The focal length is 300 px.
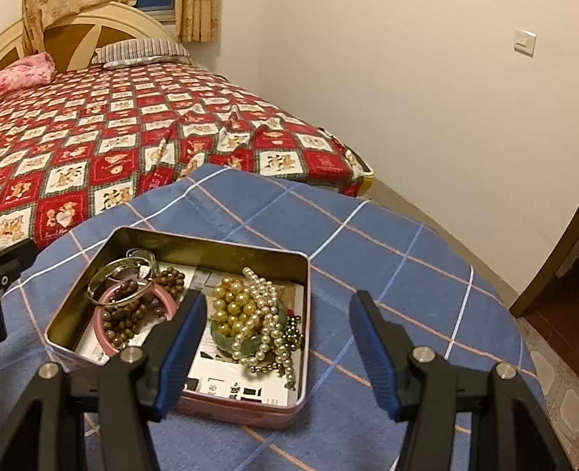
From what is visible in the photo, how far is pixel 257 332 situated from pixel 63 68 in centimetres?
227.5

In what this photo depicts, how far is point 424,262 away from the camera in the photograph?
1.153 ft

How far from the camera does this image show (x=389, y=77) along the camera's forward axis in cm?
132.5

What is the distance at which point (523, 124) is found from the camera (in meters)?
0.84

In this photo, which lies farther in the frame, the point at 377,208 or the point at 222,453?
the point at 377,208

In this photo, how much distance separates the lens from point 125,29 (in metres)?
1.49

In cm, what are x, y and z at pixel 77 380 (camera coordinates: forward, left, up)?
(6.3, 6.1, -4.3)

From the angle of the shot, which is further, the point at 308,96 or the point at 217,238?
the point at 308,96

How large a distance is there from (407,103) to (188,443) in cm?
152.7

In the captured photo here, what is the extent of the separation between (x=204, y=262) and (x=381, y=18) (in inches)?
62.04

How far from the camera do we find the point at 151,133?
0.55m

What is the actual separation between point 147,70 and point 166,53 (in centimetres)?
32.7

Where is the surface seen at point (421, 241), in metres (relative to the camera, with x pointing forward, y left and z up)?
(0.383, -0.181, -0.010)

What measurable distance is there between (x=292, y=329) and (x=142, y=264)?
15.9 centimetres

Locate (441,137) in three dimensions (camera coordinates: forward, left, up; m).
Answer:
(1.201, -0.707, 0.441)

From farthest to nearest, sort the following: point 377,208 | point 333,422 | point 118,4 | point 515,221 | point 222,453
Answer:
point 118,4 > point 515,221 > point 377,208 > point 333,422 > point 222,453

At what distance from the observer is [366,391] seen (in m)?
0.22

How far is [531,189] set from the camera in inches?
35.23

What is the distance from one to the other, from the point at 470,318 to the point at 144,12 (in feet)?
8.01

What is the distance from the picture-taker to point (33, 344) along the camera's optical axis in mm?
185

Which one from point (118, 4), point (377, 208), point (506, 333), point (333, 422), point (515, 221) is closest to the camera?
point (333, 422)

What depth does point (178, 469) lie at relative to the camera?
152 mm

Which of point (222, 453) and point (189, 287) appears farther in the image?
point (189, 287)
